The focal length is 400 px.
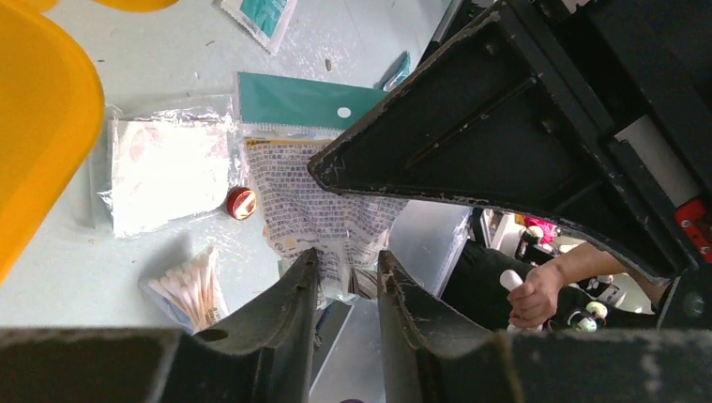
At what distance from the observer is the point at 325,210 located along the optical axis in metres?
0.154

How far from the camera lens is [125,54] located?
0.219 meters

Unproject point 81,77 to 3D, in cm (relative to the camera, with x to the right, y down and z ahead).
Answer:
(-7.0, -3.2, 10.2)

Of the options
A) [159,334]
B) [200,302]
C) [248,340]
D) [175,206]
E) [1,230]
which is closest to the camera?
[159,334]

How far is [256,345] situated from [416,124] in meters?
0.095

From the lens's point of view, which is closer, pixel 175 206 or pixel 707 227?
pixel 707 227

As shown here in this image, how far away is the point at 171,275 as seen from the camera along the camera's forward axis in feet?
0.917

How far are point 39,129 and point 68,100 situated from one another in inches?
0.46

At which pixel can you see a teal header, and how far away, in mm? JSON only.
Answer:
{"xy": [295, 101], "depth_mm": 157}

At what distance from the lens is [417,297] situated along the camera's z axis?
9.7 cm

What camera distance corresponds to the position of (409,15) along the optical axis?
45.6cm

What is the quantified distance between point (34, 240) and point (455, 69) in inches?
8.83

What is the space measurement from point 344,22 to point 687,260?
323 mm

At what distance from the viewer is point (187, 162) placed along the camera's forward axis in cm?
26.7

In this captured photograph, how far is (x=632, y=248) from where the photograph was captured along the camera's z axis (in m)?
0.126

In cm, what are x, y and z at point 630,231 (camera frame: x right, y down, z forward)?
(8.7, 1.0, 12.7)

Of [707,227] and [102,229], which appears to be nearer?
[707,227]

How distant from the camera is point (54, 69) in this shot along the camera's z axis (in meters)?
0.100
